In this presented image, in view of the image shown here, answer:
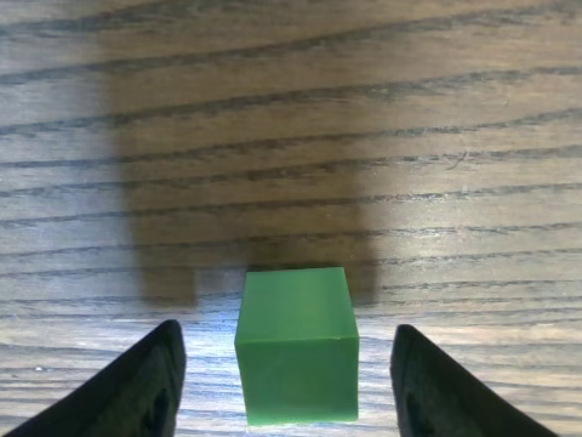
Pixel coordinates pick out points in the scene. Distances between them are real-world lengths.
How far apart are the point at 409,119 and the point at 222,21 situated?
1.85 inches

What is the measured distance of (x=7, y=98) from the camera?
0.293 ft

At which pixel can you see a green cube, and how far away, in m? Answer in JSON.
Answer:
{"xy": [297, 346], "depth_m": 0.081}

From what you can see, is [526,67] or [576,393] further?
[576,393]

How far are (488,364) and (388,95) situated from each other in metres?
0.09

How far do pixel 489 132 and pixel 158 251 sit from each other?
87mm

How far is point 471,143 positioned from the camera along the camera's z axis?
96mm

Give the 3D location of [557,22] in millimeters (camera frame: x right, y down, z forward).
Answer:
(57, -42, 86)

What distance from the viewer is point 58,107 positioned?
0.09 metres

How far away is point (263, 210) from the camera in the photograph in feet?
0.33

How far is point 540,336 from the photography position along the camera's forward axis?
0.12 meters

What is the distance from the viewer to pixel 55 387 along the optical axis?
4.82 inches

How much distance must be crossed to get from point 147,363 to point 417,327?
0.251 feet

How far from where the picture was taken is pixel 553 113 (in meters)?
0.09

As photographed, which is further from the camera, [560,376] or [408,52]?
[560,376]

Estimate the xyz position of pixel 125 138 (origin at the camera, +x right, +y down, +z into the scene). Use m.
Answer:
(-0.039, -0.019, 0.093)

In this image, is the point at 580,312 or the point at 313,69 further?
the point at 580,312

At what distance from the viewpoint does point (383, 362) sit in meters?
0.12
